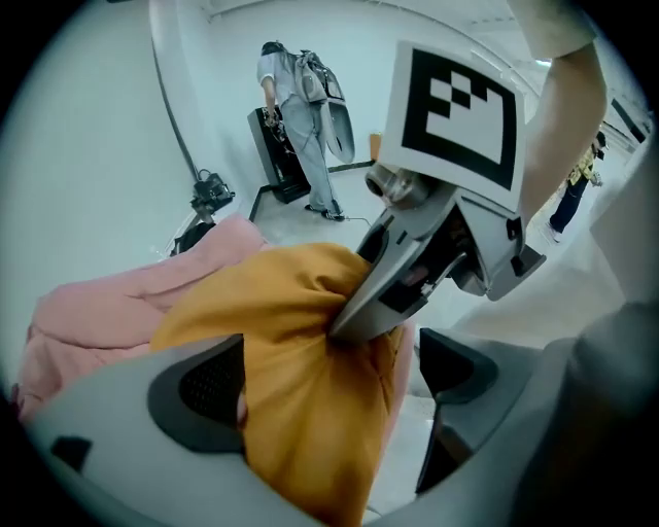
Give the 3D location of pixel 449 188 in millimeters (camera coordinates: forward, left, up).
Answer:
(71, -67, 42)

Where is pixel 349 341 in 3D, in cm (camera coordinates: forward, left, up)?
(12.4, -1.4, -6.8)

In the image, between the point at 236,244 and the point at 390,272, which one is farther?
the point at 236,244

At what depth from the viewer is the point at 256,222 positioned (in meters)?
1.529

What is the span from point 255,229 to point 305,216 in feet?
3.215

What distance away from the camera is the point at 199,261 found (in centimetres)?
36.7

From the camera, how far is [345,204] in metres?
1.518

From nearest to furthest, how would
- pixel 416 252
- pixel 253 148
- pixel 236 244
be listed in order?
pixel 416 252, pixel 236 244, pixel 253 148

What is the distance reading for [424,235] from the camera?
80mm

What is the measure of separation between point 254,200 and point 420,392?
2.287 meters

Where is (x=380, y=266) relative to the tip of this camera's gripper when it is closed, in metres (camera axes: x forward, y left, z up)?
(-0.002, -0.026, 0.051)

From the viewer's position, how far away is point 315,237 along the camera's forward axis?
4.120 ft

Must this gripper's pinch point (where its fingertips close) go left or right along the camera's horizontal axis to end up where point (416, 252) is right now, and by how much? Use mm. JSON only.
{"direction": "right", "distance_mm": 43}

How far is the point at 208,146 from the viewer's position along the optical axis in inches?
33.42

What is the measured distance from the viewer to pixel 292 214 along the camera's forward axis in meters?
1.530

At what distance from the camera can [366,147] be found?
6.343 ft

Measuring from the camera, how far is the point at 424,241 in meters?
0.083

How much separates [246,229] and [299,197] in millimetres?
1423

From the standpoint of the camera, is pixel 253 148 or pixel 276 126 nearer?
pixel 276 126

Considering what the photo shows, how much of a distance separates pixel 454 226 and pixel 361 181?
6.613 feet

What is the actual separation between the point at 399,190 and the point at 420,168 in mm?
31

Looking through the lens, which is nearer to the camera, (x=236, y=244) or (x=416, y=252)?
(x=416, y=252)

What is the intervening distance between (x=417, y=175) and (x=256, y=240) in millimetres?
551

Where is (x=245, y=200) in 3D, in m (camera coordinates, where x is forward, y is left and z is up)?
(1.448, 0.924, 0.664)

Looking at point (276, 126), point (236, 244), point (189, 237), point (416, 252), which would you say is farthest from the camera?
point (276, 126)

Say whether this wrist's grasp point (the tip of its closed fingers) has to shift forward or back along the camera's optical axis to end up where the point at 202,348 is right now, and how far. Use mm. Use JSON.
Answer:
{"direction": "back", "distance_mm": 57}

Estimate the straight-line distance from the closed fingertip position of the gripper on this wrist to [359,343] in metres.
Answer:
0.026
